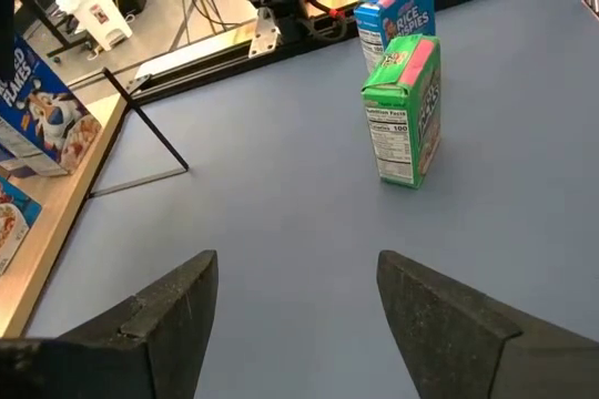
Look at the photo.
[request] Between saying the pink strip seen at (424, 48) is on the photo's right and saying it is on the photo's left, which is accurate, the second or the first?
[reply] the first
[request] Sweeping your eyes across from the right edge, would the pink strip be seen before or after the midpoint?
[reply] before
